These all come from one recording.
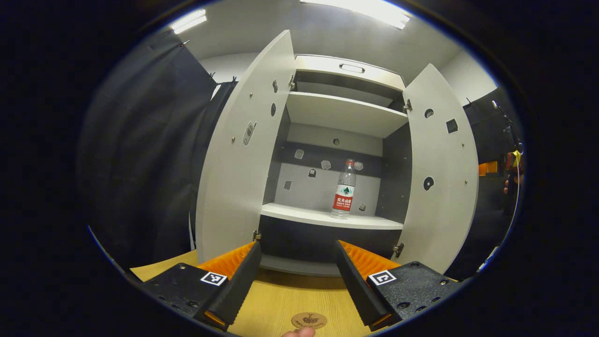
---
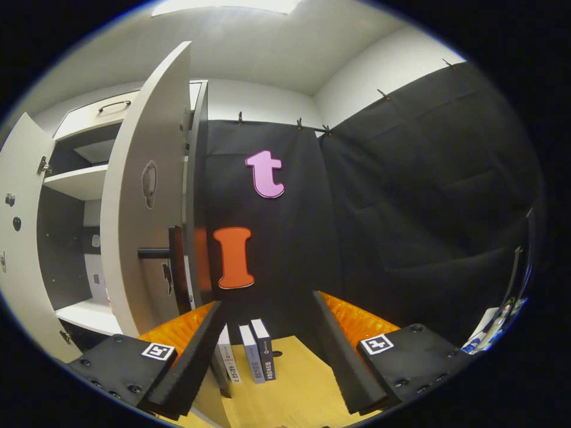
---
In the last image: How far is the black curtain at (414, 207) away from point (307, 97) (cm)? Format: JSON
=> {"result_cm": 200.1}
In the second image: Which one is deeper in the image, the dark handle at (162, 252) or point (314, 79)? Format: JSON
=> {"result": "point (314, 79)"}
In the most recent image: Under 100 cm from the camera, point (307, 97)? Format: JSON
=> {"result": false}
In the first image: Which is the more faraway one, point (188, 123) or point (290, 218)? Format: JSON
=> {"result": "point (188, 123)"}
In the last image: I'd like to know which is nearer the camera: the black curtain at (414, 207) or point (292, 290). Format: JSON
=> {"result": "black curtain at (414, 207)"}
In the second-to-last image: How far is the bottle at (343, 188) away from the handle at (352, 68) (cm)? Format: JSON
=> {"result_cm": 54.9}
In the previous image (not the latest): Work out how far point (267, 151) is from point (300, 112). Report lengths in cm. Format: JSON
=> {"result_cm": 31.3}
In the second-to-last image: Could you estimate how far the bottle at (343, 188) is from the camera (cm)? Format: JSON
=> {"result_cm": 46.6}
